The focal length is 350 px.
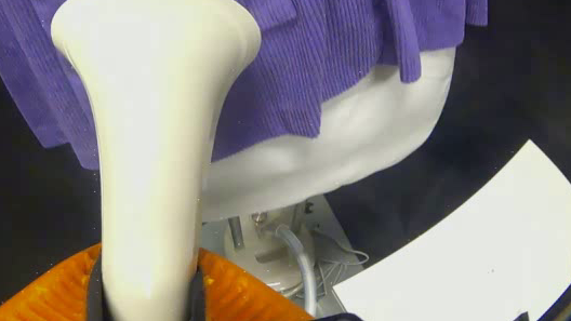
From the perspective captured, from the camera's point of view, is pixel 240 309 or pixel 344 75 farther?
pixel 344 75

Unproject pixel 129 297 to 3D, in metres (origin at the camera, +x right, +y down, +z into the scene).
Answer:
(-0.047, 0.057, 0.106)

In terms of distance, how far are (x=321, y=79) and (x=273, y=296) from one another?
168mm

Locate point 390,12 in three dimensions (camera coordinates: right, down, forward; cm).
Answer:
(7.9, -10.4, 21.4)

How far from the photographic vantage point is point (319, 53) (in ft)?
0.720

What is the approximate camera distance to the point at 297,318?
103 mm

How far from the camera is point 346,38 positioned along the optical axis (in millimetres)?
225

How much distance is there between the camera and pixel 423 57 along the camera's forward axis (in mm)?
293

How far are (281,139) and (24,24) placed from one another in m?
0.211

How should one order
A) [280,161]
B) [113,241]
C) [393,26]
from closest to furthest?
[113,241]
[393,26]
[280,161]

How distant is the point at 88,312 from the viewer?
0.088 m

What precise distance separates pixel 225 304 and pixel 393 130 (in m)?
0.272

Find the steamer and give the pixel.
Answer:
[149,126]

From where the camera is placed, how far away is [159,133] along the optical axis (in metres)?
0.115

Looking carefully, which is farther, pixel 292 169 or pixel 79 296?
pixel 292 169

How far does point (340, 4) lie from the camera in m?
0.206

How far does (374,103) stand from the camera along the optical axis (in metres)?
0.296

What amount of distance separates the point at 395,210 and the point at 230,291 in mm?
868
